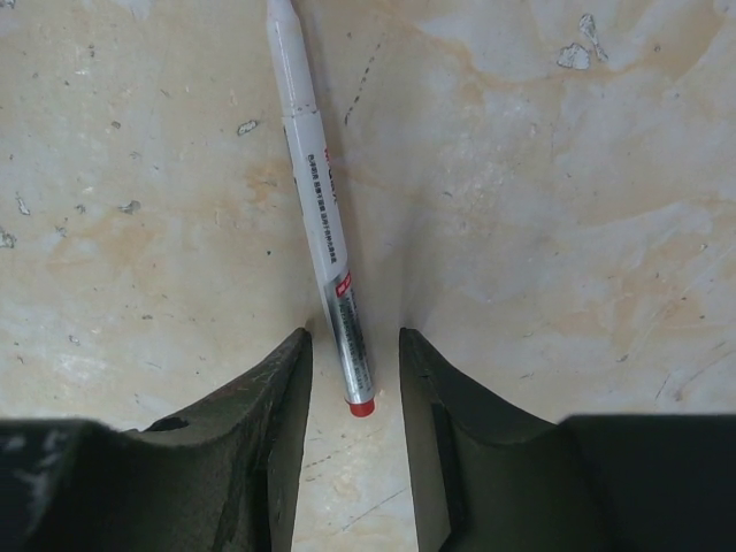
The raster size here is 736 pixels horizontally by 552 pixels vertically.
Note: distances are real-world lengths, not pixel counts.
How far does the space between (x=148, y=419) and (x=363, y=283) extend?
9.9 centimetres

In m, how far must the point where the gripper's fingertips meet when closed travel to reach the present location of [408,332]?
0.019

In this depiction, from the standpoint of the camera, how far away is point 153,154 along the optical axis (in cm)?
12.3

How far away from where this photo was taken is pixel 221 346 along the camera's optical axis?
0.152 metres

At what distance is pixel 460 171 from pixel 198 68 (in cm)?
7.4

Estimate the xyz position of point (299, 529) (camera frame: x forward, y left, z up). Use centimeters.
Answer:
(19.7, 3.0, -11.0)

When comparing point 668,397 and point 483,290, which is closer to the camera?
point 483,290

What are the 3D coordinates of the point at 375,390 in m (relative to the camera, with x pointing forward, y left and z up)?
(0.161, -0.003, -0.039)

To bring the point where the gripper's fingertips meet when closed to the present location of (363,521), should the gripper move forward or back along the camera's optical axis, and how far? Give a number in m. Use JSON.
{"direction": "forward", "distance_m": 0.045}

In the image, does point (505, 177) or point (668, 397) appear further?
point (668, 397)

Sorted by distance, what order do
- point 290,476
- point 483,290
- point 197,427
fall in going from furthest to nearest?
point 483,290
point 290,476
point 197,427

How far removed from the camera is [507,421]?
75 millimetres

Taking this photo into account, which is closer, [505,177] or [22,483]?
[22,483]

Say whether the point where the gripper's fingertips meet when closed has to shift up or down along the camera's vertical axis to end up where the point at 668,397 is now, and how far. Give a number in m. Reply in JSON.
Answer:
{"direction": "down", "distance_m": 0.023}

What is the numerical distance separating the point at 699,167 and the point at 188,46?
141 millimetres

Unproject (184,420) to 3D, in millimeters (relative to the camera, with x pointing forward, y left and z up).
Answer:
(78, 32, -24)

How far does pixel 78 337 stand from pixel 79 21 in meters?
0.096

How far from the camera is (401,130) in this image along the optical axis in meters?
0.120

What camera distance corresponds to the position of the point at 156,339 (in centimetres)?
15.1

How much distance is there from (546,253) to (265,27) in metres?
0.100

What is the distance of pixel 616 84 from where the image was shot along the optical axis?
115 millimetres

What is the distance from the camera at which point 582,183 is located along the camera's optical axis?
0.127 meters

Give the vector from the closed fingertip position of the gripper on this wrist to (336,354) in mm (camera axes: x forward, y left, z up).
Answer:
(5, 7, -5)

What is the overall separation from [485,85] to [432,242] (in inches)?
1.76

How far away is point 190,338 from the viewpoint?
15.0cm

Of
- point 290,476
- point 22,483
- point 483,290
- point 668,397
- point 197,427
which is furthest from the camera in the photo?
point 668,397

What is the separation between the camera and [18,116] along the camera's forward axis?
0.118 metres
